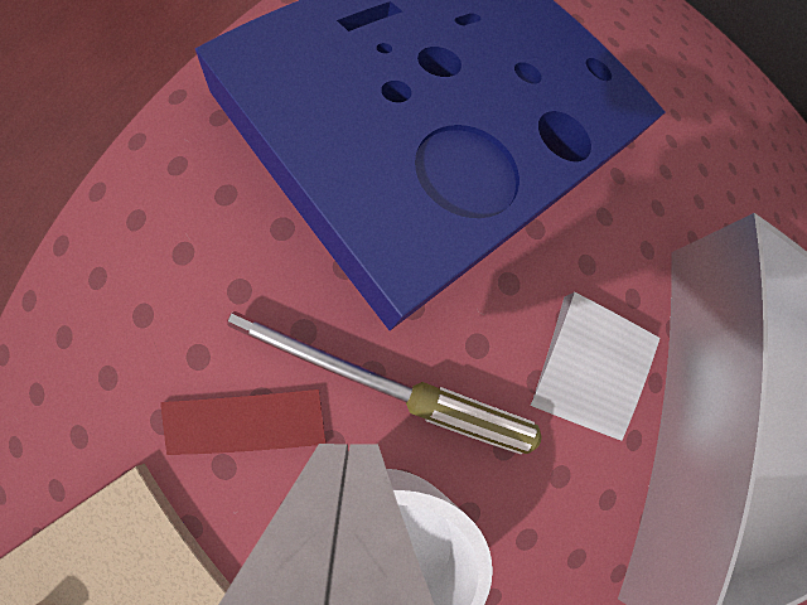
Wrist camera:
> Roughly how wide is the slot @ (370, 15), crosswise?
1.0 centimetres
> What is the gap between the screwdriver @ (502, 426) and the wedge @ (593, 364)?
0.9 centimetres
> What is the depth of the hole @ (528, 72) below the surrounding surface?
0.6 centimetres
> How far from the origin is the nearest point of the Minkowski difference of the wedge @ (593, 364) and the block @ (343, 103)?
3.7 centimetres
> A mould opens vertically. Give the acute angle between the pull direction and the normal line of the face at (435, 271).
0 deg
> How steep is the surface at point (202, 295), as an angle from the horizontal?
0 deg
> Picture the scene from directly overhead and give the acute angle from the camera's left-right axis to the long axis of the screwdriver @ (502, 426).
21 deg
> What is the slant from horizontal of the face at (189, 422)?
0 deg
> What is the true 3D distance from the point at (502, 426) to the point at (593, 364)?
5.6 centimetres
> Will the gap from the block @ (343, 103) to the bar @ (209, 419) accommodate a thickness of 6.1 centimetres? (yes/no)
No
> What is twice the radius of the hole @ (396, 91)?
1.3 centimetres
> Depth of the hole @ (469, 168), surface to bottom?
0.4 centimetres
